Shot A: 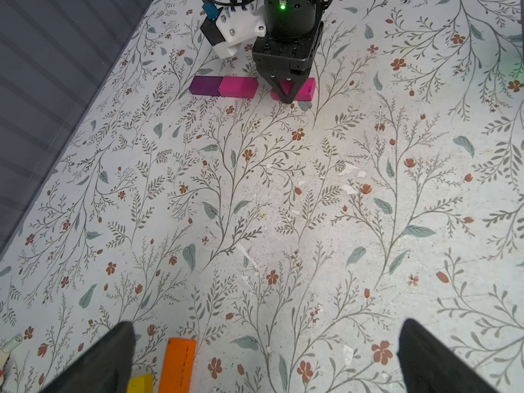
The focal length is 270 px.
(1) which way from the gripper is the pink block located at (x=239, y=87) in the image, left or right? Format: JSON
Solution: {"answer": "left"}
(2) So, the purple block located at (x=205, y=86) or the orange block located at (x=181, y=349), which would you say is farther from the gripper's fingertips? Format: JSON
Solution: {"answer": "purple block"}
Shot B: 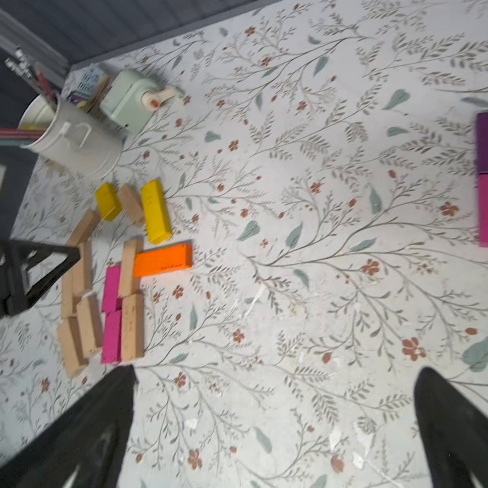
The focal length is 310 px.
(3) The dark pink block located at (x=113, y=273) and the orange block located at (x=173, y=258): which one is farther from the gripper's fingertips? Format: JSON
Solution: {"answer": "dark pink block"}
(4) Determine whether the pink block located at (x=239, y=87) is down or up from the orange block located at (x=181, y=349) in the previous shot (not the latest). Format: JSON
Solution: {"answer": "up"}
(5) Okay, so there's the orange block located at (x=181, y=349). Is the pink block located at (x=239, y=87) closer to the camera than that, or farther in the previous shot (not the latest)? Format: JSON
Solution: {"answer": "farther"}
